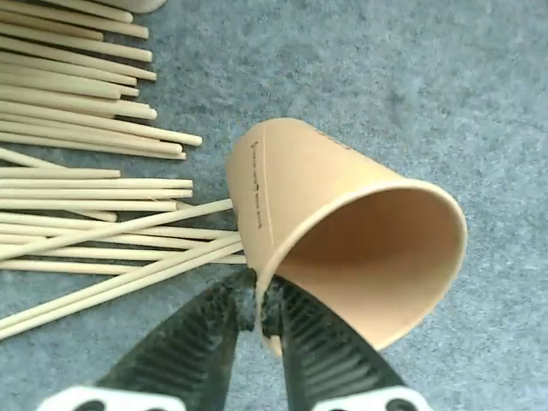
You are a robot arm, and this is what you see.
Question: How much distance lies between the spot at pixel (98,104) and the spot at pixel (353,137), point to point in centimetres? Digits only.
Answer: 14.0

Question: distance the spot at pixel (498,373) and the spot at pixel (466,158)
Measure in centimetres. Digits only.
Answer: 14.2

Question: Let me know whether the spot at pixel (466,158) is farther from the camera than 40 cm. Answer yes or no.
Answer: no

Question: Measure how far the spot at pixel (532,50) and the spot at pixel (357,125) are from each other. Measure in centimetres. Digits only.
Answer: 11.2

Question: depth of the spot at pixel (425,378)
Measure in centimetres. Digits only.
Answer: 24.7

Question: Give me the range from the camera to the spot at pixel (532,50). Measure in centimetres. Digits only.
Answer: 22.5

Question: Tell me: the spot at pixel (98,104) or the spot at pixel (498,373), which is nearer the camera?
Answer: spot at pixel (98,104)

